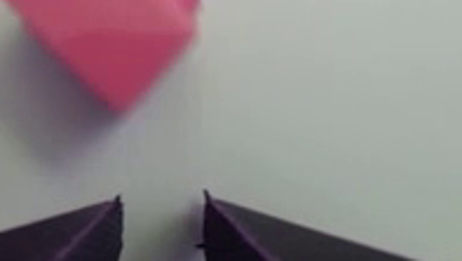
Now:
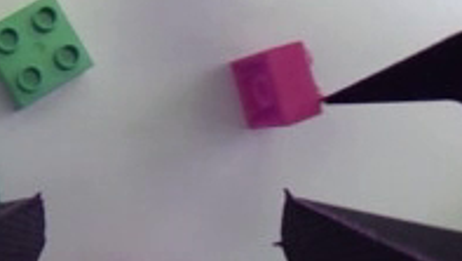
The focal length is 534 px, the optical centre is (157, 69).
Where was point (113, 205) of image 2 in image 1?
out of view
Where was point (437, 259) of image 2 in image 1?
on the gripper
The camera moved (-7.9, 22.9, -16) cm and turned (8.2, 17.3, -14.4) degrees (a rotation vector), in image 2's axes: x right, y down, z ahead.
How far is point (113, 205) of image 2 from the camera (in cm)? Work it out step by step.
Match in image 1: out of view, so can't triangulate
Depth ~ 20.8 cm
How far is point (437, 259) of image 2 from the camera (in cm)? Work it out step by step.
Match in image 1: it moves with the camera, so can't triangulate
Depth ~ 6.4 cm
